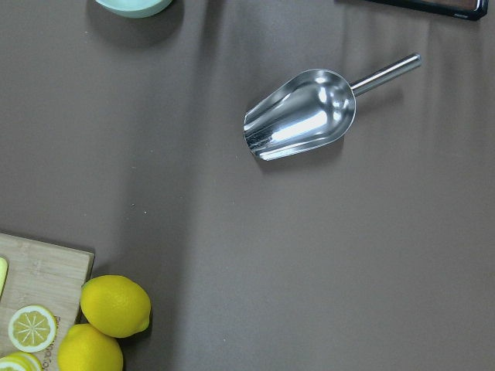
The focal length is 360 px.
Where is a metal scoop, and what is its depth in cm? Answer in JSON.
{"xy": [310, 111], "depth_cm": 47.3}
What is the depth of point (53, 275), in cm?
45.8
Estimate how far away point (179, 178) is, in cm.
48.7
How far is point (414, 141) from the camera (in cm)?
49.9
